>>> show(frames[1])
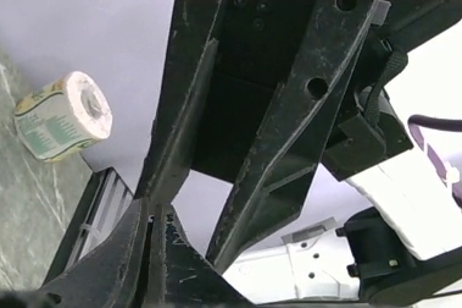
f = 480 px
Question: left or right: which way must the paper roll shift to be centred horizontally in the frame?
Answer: right

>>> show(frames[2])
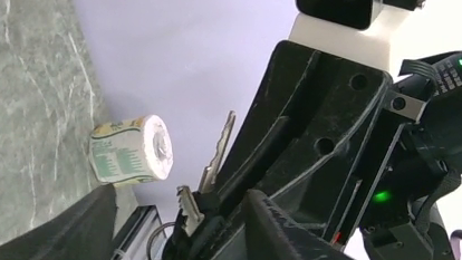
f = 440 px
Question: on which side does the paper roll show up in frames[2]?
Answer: left

